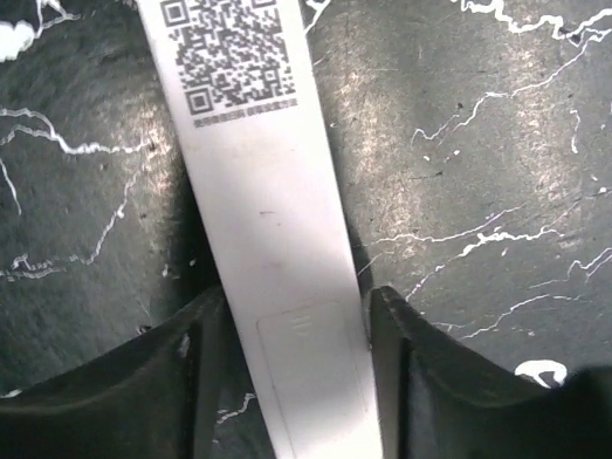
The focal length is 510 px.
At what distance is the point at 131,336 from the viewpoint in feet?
0.525

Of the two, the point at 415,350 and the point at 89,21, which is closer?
the point at 415,350

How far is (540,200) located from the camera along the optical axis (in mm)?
156

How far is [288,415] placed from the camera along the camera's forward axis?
14.9cm

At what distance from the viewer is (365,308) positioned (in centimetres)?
16.1

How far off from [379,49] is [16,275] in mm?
123

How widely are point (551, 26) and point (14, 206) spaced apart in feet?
0.524

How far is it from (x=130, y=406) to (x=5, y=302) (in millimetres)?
105

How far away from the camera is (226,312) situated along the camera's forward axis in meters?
0.144

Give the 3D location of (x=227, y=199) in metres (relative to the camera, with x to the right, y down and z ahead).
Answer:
(-0.019, -0.007, 0.127)

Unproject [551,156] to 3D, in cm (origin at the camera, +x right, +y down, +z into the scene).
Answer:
(7.5, -2.2, 15.2)

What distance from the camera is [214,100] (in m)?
0.120

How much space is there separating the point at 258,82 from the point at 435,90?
54mm

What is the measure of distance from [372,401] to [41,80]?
128mm

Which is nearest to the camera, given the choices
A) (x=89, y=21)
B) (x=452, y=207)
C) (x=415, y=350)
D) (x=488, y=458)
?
(x=488, y=458)

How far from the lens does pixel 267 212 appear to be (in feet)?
0.422

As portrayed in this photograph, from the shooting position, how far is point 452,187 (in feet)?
0.502

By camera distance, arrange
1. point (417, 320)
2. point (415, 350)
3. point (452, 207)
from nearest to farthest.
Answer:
point (415, 350)
point (417, 320)
point (452, 207)

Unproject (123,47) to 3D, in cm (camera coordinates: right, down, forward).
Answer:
(-4.8, -4.8, 13.5)

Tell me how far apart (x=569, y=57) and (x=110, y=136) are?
13.2cm

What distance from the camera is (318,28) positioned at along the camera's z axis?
13.7cm

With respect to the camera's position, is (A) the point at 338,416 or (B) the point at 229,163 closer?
(B) the point at 229,163
